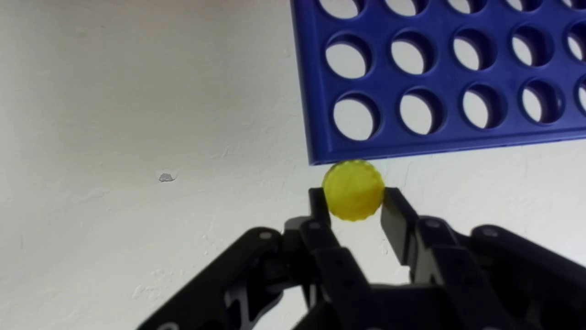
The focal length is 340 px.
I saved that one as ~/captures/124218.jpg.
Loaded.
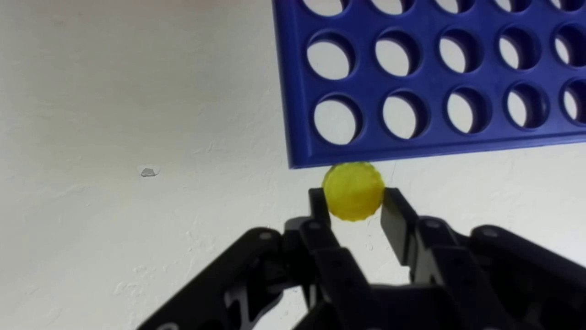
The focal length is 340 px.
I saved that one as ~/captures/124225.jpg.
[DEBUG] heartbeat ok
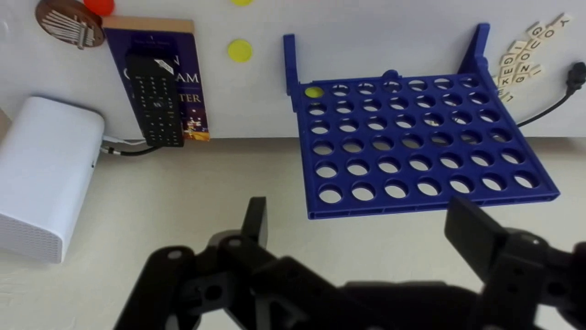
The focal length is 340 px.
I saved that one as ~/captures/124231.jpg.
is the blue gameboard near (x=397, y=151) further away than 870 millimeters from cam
no
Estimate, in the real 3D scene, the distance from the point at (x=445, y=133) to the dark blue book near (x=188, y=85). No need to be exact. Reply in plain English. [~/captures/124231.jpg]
It comes to 340 millimeters.
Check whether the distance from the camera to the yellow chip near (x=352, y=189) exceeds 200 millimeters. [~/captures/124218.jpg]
no
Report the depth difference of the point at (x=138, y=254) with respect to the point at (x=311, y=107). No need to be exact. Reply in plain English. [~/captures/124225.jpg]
162 millimeters farther.
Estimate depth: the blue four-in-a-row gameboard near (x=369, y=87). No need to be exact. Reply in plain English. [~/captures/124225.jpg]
The depth is 167 millimeters.
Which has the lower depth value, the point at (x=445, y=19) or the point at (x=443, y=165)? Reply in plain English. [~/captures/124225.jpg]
The point at (x=445, y=19).
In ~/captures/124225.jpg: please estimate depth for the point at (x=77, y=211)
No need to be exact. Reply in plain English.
Somewhere near 311 millimeters.
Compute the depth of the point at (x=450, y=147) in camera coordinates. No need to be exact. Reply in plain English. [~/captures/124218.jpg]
That's 173 millimeters.
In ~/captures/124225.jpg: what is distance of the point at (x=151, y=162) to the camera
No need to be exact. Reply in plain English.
Looks like 333 millimeters.
